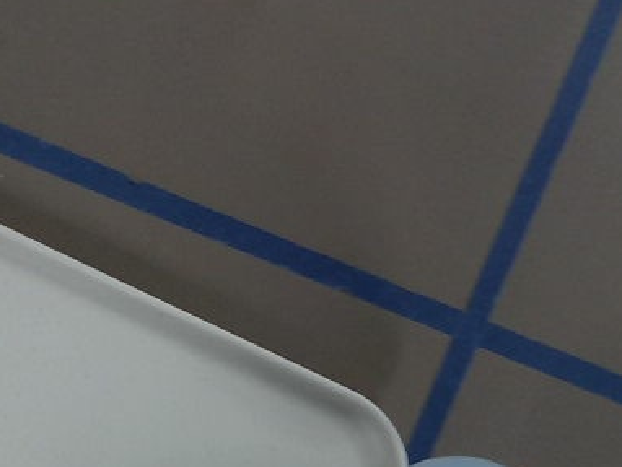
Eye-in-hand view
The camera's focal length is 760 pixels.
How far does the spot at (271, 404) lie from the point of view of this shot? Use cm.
26.9 cm
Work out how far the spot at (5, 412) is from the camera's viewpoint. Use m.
0.264 m
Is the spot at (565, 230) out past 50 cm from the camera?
no
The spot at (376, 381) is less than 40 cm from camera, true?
yes
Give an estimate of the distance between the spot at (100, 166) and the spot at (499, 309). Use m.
0.155 m
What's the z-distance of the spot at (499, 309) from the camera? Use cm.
28.2 cm
